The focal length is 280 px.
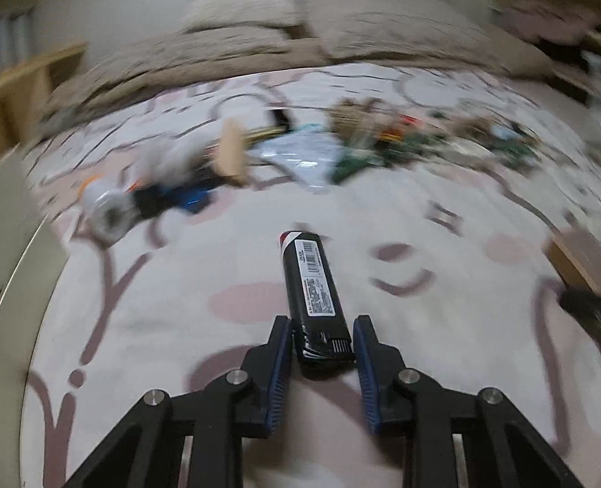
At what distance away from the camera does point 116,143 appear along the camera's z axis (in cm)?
38.9

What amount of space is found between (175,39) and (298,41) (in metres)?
0.373

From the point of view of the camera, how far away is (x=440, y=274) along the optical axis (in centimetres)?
14.0

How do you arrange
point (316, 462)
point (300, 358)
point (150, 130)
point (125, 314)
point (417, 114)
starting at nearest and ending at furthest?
point (316, 462) → point (300, 358) → point (125, 314) → point (417, 114) → point (150, 130)

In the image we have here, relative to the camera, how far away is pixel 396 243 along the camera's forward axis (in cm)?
16.0

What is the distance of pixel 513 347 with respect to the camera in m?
0.099

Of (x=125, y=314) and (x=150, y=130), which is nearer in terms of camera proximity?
(x=125, y=314)

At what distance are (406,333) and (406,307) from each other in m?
0.015

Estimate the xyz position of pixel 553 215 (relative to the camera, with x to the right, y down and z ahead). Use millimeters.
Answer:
(219, -28, 166)

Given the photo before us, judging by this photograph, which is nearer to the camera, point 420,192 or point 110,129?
point 420,192

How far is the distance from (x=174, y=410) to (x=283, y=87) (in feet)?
1.741

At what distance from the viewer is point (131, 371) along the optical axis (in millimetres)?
113

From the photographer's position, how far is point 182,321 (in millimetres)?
135

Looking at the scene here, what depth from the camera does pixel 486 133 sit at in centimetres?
23.5

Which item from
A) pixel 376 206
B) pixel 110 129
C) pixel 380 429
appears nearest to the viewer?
pixel 380 429

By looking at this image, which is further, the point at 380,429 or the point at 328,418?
the point at 328,418

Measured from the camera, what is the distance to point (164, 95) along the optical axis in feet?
1.773

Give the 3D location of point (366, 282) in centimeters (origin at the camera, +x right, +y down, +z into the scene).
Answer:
(3.4, 2.0, 14.2)

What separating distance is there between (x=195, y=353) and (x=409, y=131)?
0.266 metres

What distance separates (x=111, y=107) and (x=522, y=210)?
894 millimetres

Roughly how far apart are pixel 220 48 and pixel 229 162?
0.615 meters

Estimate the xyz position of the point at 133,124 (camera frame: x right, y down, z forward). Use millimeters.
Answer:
(-336, -239, 444)

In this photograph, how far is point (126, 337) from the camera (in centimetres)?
12.8
